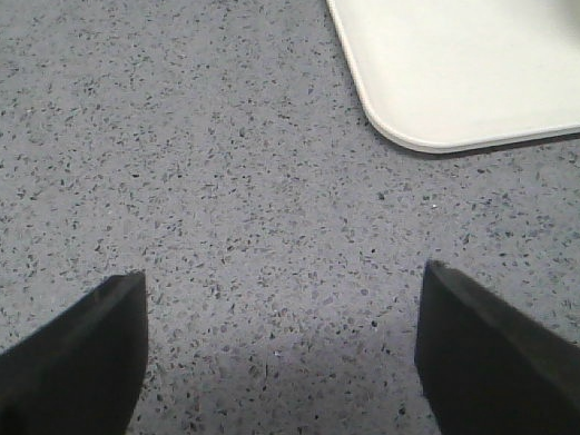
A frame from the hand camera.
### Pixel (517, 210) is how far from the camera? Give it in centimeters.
around 24.8 cm

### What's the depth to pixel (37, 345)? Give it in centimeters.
around 8.3 cm

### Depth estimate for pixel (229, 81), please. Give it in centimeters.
around 28.7 cm

